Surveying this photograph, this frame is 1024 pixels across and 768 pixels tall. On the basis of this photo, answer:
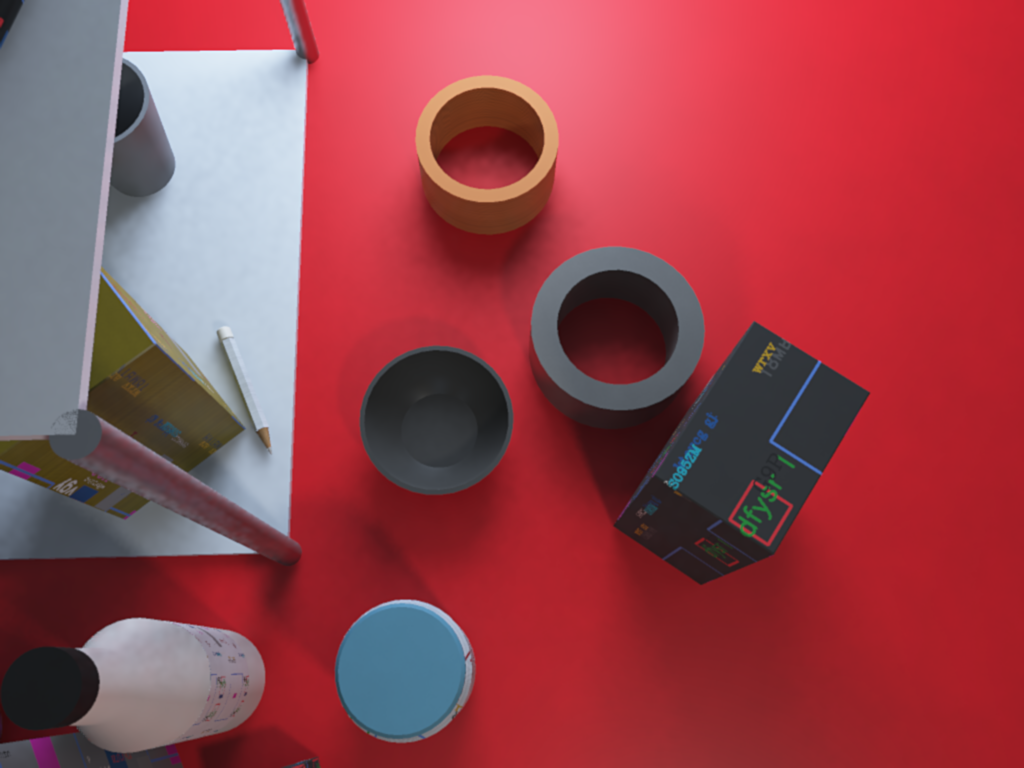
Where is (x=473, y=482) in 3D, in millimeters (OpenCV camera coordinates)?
(-23, 60, 583)

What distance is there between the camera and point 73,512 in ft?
1.98

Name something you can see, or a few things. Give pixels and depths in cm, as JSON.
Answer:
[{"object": "pencil", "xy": [244, 385], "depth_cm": 61.9}]

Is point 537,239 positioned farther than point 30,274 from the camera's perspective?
Yes

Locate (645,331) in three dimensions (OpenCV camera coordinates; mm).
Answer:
(90, -35, 649)

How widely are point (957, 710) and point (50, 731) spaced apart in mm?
544

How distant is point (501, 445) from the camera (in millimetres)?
596

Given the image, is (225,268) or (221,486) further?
(225,268)

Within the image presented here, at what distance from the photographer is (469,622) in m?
0.59

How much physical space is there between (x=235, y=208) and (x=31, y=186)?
34.7cm

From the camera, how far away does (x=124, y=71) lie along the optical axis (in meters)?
0.61

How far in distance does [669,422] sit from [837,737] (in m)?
0.21

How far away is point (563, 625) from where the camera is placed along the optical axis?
0.59 meters

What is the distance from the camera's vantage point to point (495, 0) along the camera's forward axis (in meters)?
0.72

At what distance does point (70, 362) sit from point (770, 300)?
47.5 cm

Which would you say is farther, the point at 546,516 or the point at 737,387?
the point at 546,516

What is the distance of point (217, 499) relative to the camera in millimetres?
423

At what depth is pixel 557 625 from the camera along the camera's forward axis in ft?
1.95
